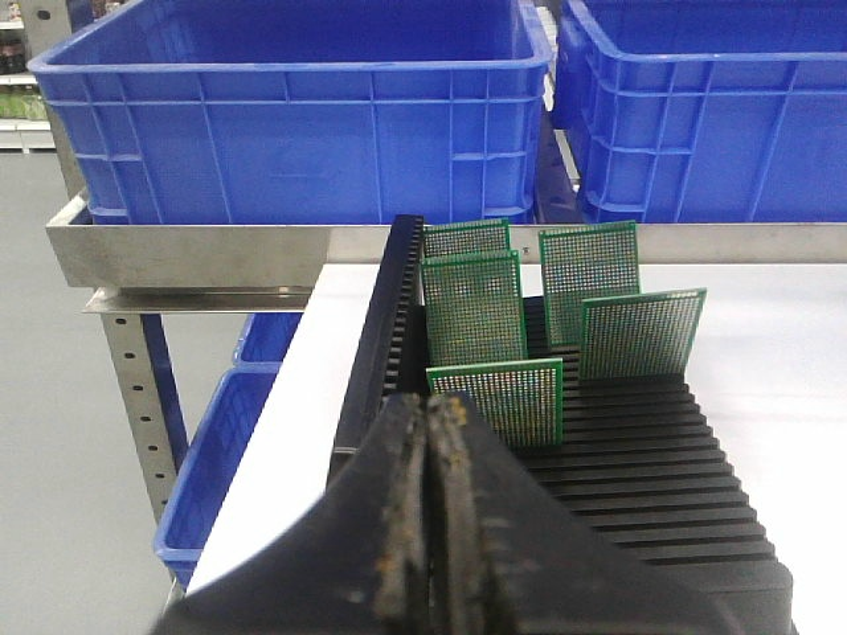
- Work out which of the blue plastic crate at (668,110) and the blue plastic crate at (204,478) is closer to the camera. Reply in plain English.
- Measured from the camera, the closer of the blue plastic crate at (668,110) and the blue plastic crate at (204,478) is the blue plastic crate at (668,110).
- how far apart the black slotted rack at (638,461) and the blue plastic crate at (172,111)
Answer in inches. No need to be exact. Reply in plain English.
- As the crow flies, the black slotted rack at (638,461) to the blue plastic crate at (172,111) is 18 in.
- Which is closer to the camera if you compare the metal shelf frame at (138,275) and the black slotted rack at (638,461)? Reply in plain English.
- Between the metal shelf frame at (138,275) and the black slotted rack at (638,461), the one closer to the camera is the black slotted rack.
